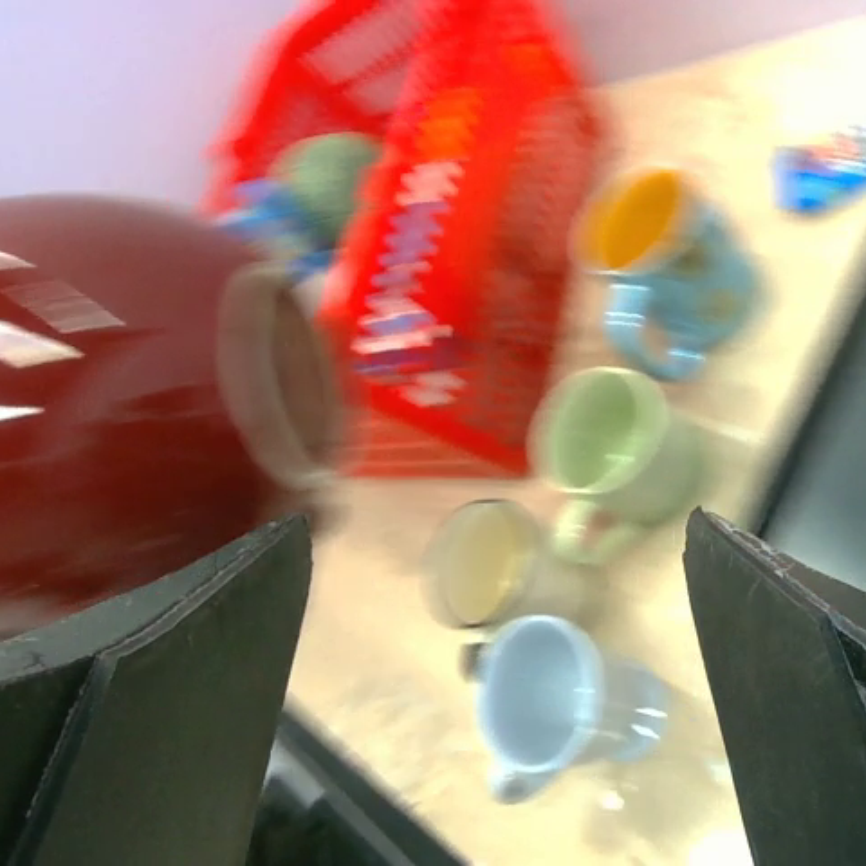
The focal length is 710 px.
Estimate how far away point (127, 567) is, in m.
0.138
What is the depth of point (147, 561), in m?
0.140
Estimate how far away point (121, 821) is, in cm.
7.7
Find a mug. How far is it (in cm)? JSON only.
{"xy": [561, 704], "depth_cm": 45.8}
